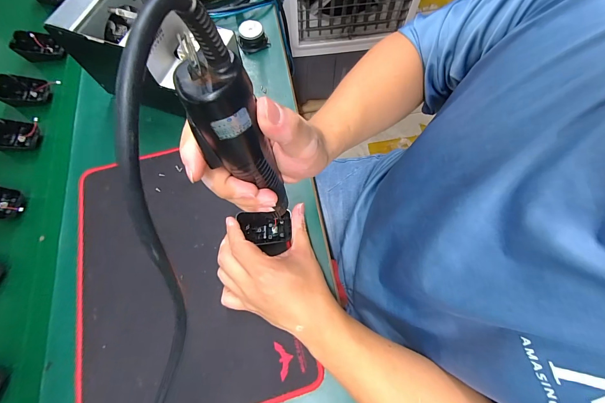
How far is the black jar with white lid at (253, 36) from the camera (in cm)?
52.5
